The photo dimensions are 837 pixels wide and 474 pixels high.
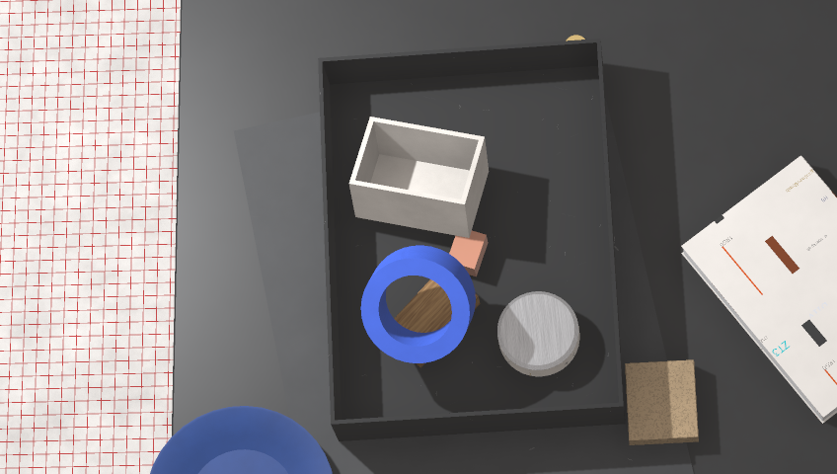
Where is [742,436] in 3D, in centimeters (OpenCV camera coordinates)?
(33.6, 20.7, 341.4)

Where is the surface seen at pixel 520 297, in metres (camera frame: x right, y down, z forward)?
(0.107, 0.063, 3.438)

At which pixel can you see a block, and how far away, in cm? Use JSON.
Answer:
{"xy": [470, 251], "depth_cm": 346.3}

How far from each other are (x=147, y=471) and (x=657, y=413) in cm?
94.7

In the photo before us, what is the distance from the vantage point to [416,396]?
3452mm

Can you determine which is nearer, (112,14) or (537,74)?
(537,74)

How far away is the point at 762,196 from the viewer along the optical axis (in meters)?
3.459

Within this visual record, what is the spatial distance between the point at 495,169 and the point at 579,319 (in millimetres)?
190

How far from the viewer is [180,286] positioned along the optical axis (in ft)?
11.530

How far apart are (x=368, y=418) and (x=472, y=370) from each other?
0.141 meters

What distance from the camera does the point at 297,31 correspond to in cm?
358.8

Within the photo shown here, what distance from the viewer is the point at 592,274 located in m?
3.474

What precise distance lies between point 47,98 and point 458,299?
1099mm

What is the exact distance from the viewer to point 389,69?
3526 millimetres

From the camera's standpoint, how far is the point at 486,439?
11.269 ft

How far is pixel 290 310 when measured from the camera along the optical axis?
3494 mm

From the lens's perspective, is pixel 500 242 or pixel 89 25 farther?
pixel 89 25
